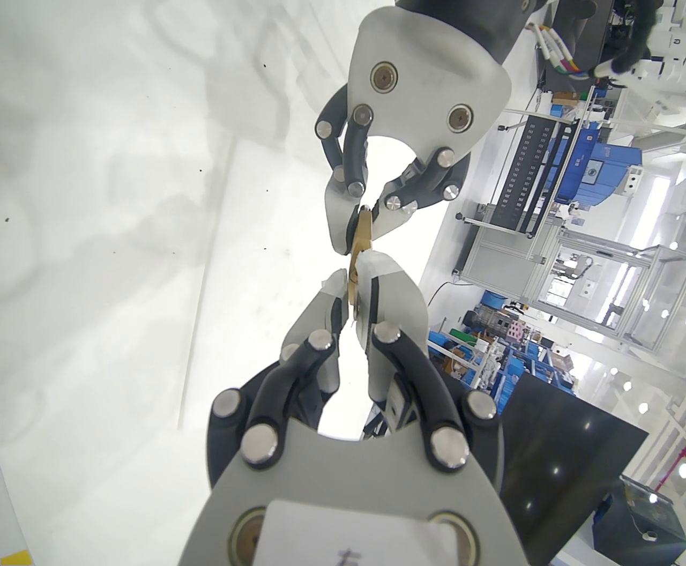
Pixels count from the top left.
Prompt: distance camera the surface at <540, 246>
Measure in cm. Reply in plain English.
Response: The surface at <540, 246> sits 251.5 centimeters from the camera.

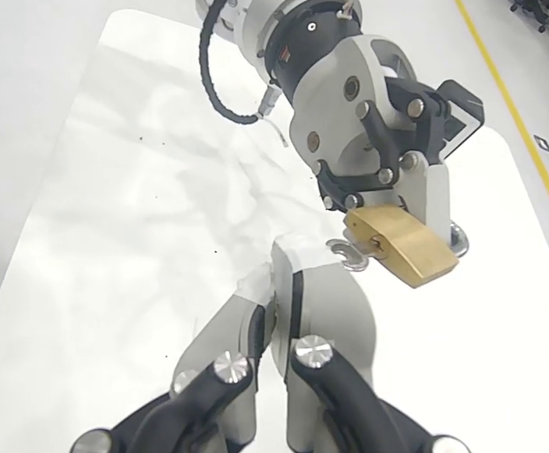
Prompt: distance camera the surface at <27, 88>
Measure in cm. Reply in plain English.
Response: The surface at <27, 88> sits 127.2 centimeters from the camera.

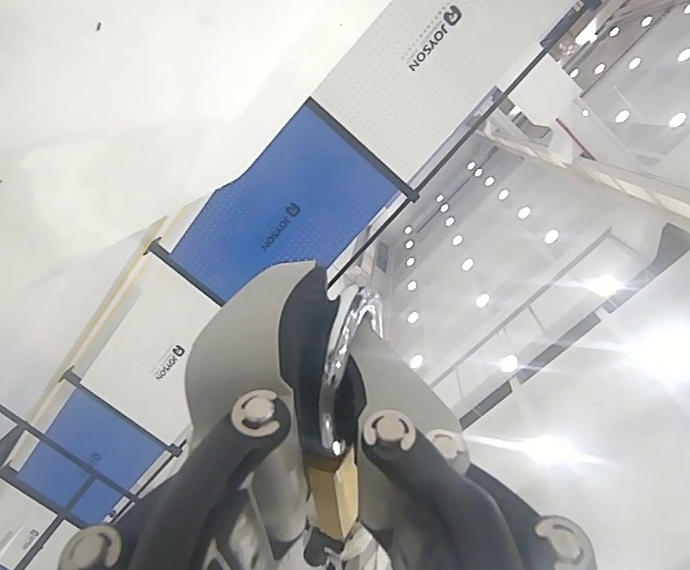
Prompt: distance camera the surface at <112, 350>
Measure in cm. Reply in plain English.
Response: The surface at <112, 350> sits 399.6 centimeters from the camera.

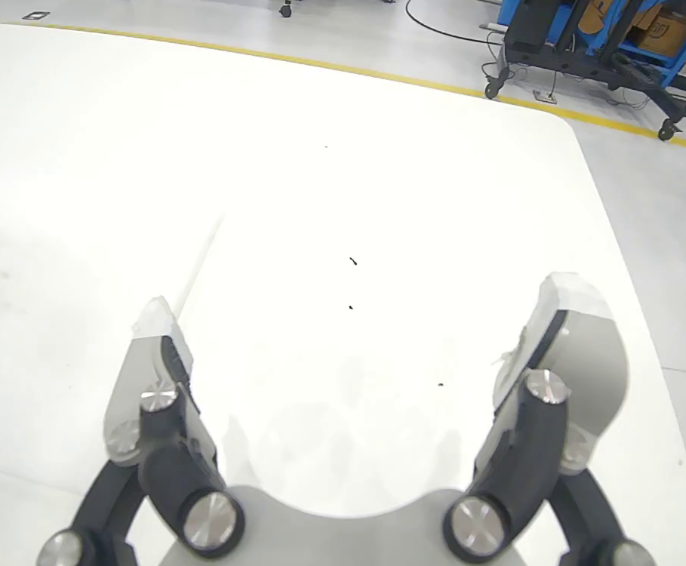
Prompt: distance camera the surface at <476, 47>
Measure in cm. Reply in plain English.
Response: The surface at <476, 47> sits 223.6 centimeters from the camera.

